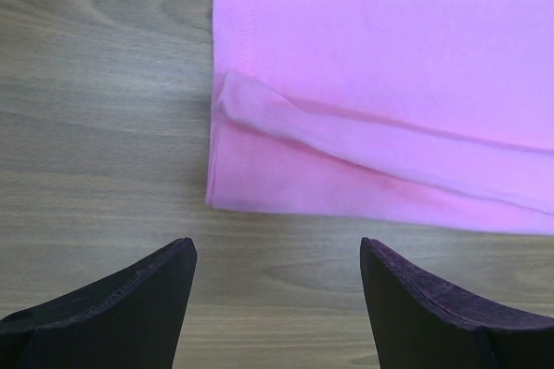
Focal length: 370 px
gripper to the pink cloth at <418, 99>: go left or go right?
The pink cloth at <418, 99>? right.

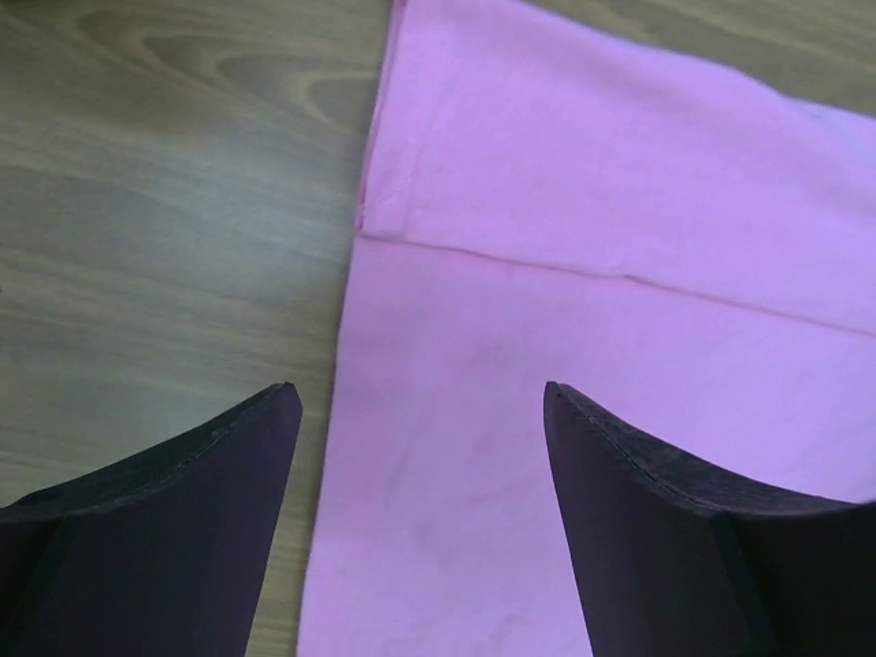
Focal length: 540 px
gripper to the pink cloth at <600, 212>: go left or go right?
The pink cloth at <600, 212>? right.

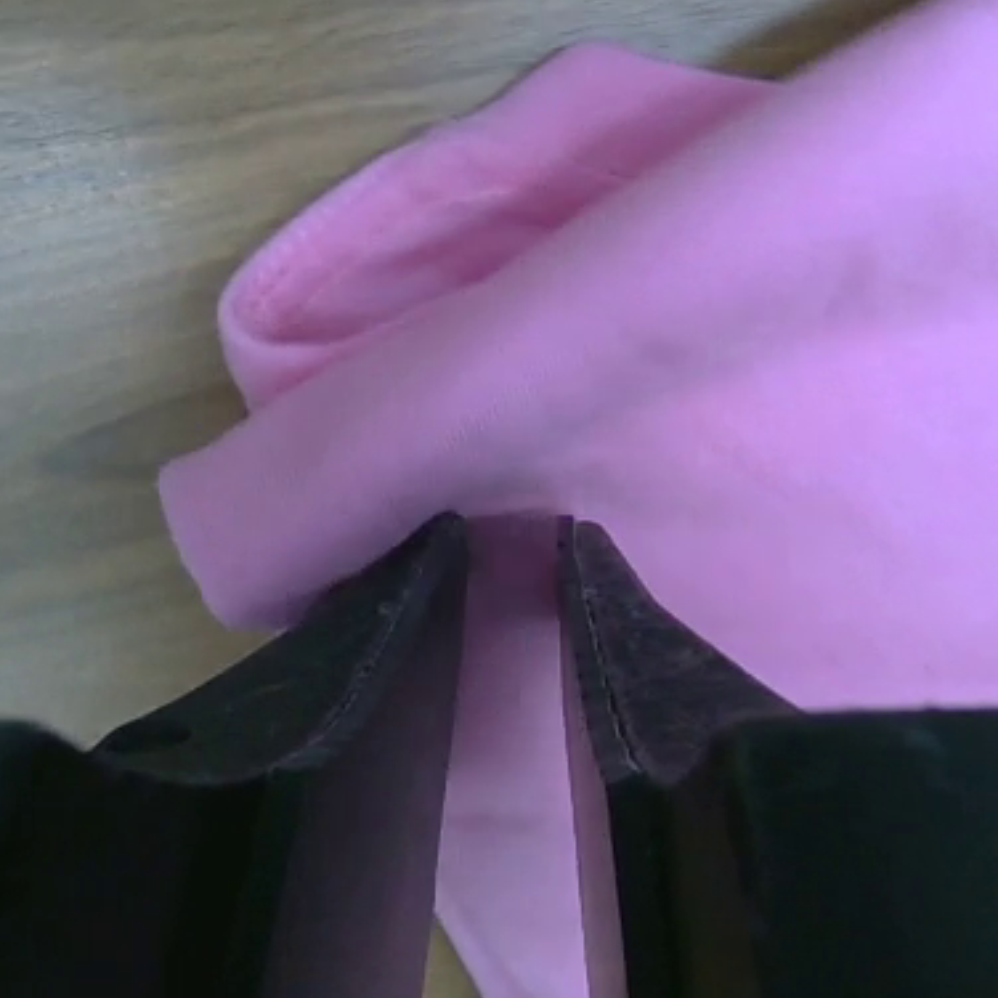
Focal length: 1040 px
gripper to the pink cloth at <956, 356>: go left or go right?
The pink cloth at <956, 356>? right.

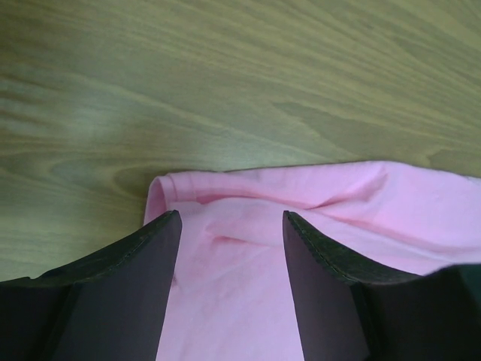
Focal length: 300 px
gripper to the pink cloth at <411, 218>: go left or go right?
The pink cloth at <411, 218>? right.

